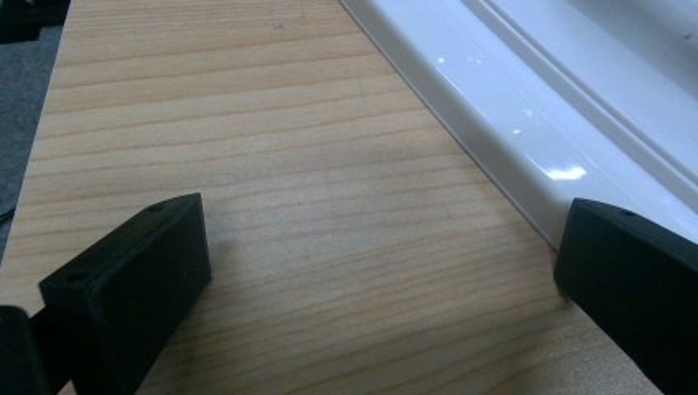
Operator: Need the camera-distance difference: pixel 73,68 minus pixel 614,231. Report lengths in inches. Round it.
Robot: 2
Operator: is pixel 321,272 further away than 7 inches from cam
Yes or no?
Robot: No.
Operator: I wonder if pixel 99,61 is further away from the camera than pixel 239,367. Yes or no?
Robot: Yes.
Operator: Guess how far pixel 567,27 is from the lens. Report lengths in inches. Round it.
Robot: 5
